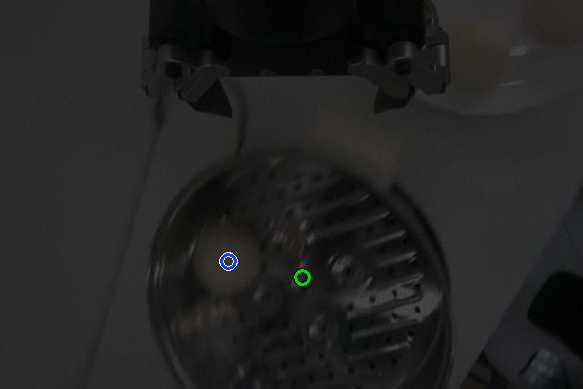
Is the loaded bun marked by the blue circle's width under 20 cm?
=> yes
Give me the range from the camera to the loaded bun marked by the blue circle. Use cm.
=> 36.0 cm
